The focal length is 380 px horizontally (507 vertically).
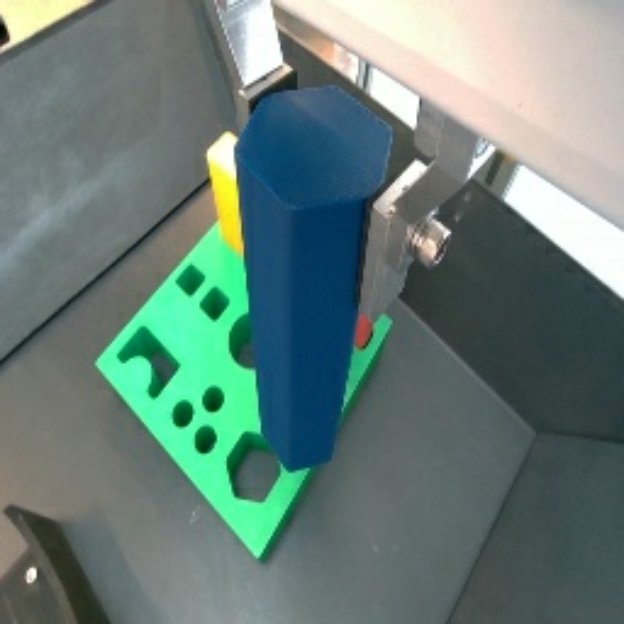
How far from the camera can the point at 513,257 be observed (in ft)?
1.242

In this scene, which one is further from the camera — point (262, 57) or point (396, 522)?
point (396, 522)

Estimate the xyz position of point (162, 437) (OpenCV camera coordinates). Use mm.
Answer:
(-140, 92, 371)

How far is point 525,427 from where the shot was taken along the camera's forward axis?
0.434 m

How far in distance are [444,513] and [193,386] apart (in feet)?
0.919

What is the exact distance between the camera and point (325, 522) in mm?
391

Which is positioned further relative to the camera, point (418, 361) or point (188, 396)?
point (418, 361)

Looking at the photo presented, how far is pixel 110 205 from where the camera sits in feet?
1.626

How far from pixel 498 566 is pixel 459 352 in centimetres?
17.9

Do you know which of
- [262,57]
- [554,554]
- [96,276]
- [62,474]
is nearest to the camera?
[262,57]

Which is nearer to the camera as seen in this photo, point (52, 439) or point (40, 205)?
point (52, 439)

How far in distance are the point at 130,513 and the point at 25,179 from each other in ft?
1.049

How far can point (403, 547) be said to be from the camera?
383 millimetres

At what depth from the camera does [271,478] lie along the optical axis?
0.402 m

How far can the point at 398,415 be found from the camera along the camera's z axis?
43.6 centimetres

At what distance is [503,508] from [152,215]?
19.98 inches

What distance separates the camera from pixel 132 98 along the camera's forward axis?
505 mm

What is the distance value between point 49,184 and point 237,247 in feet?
0.793

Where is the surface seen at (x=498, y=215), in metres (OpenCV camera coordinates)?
(0.191, -0.071, 0.374)

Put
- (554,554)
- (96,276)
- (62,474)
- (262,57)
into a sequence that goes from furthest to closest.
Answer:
1. (96,276)
2. (62,474)
3. (554,554)
4. (262,57)

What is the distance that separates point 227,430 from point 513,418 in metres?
0.324

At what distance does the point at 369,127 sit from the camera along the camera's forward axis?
0.397ft

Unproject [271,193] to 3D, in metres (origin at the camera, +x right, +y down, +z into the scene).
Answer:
(-0.010, -0.025, 0.109)
